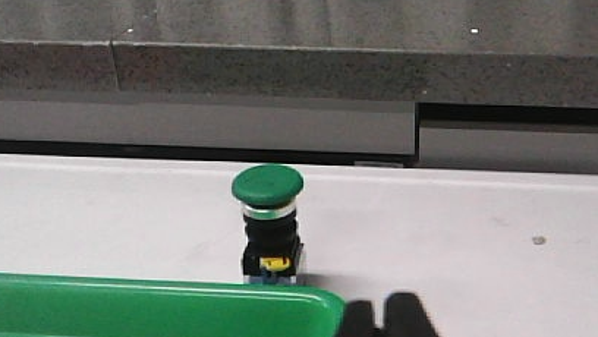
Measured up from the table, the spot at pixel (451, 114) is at 1.6 in.
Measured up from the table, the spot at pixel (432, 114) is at 1.5 in.
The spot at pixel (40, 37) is 3.8 in above the table.
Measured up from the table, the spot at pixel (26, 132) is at 0.7 in.
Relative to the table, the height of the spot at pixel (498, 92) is 2.7 in.
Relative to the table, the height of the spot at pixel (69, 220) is 0.0 in.
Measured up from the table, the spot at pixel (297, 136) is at 0.8 in.
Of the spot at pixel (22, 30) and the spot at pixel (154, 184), the spot at pixel (22, 30) is higher.
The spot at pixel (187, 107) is 1.7 in above the table.
